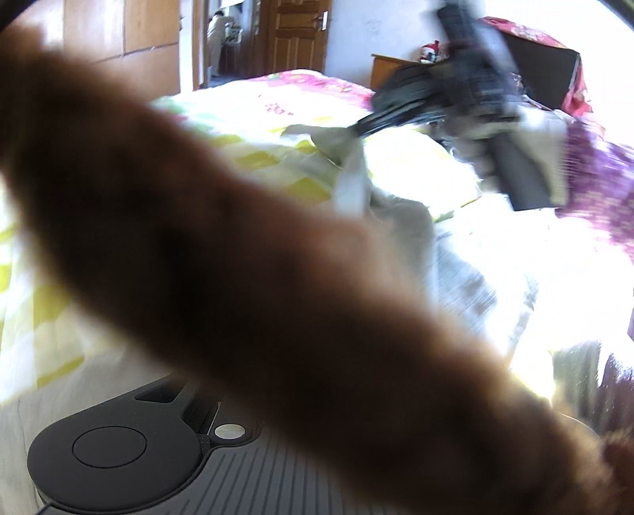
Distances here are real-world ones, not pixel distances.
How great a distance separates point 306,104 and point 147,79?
66.52 inches

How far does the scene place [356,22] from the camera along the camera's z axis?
1.74m

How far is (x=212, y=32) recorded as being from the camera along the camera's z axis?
9.707 feet

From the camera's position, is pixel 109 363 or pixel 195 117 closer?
pixel 109 363

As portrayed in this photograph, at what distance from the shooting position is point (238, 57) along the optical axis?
3195 mm

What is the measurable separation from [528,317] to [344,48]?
2.56 metres

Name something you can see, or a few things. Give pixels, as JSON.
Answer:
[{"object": "towel", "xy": [352, 178]}, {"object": "blurred brown fuzzy band", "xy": [237, 277]}]

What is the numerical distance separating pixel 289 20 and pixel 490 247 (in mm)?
2949

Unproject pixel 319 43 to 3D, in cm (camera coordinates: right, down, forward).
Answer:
(2.5, -199.9, 201.3)

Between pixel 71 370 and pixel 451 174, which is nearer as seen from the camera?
pixel 71 370

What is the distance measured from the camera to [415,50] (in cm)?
157.2

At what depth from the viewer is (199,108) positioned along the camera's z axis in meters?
0.65

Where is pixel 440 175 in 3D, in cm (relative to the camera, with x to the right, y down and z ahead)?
(20.6, -16.2, 44.3)

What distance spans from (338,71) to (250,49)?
1521 millimetres

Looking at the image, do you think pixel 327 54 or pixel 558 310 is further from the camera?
pixel 327 54

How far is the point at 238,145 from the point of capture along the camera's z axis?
0.46 metres

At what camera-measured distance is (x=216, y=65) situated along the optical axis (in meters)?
3.56

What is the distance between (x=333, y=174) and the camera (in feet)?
1.30
